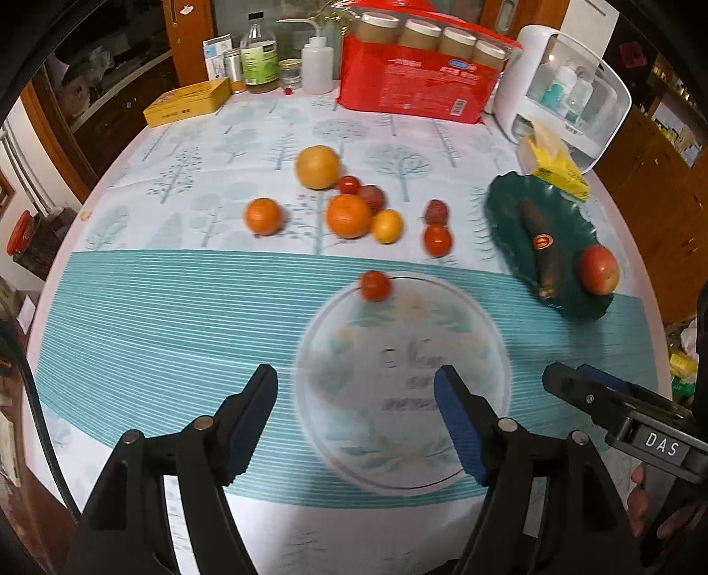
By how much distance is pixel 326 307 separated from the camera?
0.800ft

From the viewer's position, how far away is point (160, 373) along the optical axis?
0.203m

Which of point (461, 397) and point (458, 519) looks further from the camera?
point (458, 519)

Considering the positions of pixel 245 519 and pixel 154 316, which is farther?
pixel 154 316

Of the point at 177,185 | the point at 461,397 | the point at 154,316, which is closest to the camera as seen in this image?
the point at 461,397

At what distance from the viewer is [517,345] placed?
0.242 m

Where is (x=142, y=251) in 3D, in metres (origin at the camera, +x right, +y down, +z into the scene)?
(-0.253, -0.058, 0.254)

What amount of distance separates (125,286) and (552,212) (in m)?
0.599

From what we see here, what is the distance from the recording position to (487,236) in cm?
29.8

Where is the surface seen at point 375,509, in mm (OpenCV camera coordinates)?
(19, 171, 173)

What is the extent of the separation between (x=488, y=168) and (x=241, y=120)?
42.9 centimetres

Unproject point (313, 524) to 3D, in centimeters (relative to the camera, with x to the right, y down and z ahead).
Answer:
(-3.2, 18.2, 16.3)

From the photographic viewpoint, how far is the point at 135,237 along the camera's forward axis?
26.2 centimetres

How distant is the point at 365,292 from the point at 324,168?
0.148m

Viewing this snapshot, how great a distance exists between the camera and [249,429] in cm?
8.0

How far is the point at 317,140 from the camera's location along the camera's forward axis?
35.2 centimetres

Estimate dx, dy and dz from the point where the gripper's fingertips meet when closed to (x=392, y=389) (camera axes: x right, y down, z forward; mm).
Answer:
(34, 40, 87)

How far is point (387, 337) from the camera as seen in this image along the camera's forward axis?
23.7 centimetres

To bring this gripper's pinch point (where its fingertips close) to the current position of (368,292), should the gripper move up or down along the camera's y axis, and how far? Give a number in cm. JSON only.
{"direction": "up", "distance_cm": 4.2}

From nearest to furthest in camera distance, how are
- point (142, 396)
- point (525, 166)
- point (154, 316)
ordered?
point (142, 396)
point (154, 316)
point (525, 166)

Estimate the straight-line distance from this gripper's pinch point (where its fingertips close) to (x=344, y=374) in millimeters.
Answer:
94

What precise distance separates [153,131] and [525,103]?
74.0 cm

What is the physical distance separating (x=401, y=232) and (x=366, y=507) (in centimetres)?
25.8

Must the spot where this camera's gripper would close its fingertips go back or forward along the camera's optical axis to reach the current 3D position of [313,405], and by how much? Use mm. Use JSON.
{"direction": "forward", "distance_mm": 77}

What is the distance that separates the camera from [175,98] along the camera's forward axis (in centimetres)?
35.7

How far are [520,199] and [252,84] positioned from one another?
54.8 cm
